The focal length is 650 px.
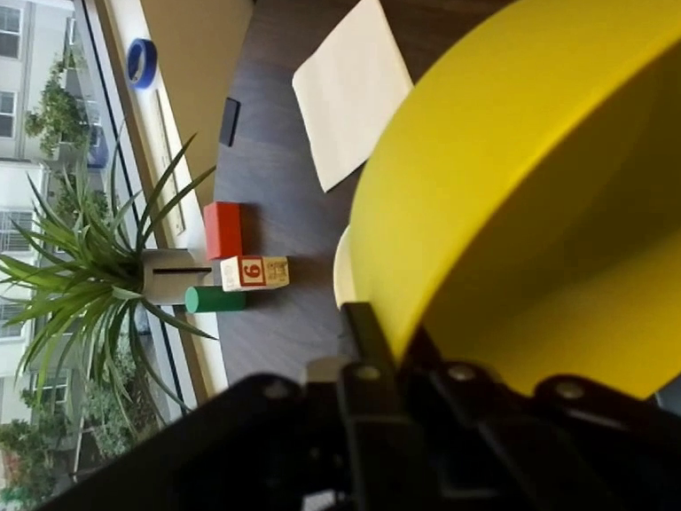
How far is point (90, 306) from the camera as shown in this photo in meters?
0.99

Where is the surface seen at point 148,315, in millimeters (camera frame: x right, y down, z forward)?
(-333, 104, 1092)

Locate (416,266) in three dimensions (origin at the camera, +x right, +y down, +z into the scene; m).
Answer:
(0.015, 0.002, 0.137)

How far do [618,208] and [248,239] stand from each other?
1.611 feet

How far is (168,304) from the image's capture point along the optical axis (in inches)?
43.24

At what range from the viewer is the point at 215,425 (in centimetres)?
10.7

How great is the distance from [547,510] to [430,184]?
0.239 feet

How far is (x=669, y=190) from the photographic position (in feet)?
0.76

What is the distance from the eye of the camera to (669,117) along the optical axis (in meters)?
0.22

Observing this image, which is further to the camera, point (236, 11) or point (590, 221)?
point (236, 11)

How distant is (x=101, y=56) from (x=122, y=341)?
68.0cm

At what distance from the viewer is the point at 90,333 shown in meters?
1.00

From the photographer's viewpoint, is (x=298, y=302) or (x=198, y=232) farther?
(x=198, y=232)

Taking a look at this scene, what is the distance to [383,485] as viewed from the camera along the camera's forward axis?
8.9 cm

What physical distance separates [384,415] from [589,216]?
0.536 ft

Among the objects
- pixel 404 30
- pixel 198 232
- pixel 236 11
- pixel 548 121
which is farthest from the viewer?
pixel 236 11

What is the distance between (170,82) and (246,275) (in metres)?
0.77

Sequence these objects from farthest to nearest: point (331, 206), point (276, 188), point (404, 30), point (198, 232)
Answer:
point (198, 232)
point (276, 188)
point (331, 206)
point (404, 30)

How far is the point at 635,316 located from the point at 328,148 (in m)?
0.39

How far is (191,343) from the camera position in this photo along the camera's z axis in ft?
3.62

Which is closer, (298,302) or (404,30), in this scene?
(404,30)

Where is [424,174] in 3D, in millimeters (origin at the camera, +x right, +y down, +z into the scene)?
(18, -18, 145)

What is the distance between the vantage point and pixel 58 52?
5.067 ft
